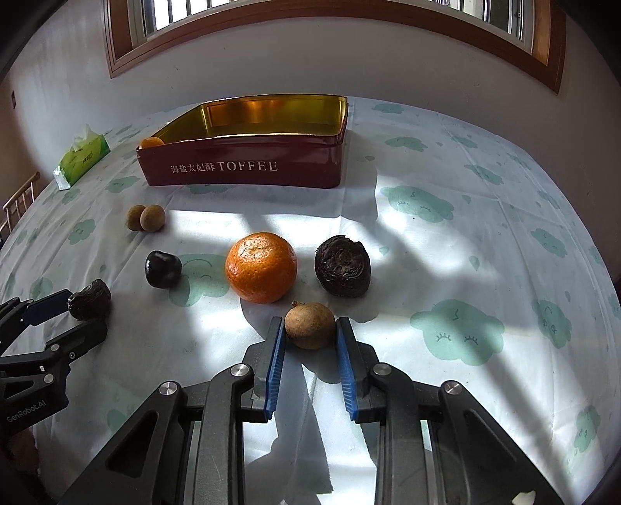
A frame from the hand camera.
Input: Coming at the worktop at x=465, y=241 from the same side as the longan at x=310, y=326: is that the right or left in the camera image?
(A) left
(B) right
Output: A
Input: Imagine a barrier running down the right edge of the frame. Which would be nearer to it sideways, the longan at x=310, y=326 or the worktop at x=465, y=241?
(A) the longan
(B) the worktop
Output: B
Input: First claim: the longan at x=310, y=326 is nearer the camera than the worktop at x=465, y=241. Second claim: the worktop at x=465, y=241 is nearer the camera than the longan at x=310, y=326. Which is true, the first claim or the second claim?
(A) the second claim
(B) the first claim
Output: B
